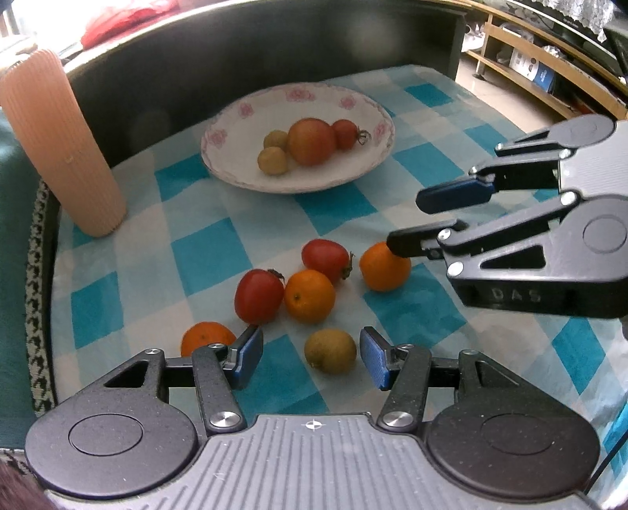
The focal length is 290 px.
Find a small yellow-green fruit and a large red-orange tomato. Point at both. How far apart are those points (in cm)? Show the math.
Small yellow-green fruit: pixel (331, 350), depth: about 15.8 cm
Large red-orange tomato: pixel (310, 141), depth: about 23.0 cm
Difference across the image: about 15.0 cm
Depth difference = 23.0 - 15.8 = 7.2 cm
Distance = sqrt(difference across the image^2 + depth difference^2) = sqrt(15.0^2 + 7.2^2) = 16.6 cm
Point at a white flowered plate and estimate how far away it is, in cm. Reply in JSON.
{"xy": [232, 130], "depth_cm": 27.6}
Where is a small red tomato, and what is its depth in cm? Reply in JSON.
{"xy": [345, 134], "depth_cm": 25.0}
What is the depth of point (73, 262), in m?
0.216
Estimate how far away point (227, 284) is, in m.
0.204
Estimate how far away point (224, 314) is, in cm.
19.2
